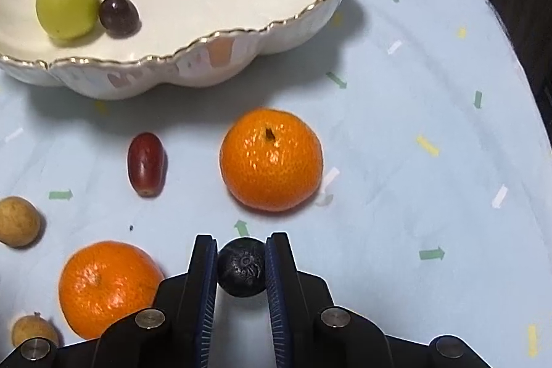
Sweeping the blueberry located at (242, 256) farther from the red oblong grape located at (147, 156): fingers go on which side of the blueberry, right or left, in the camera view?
left
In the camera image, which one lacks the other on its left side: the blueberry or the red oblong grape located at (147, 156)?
the red oblong grape
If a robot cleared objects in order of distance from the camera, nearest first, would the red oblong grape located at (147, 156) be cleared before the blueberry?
no
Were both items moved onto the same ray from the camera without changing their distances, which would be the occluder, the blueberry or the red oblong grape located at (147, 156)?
the blueberry
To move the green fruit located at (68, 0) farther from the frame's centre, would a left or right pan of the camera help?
right
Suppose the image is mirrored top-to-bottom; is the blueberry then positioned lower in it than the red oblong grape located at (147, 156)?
no
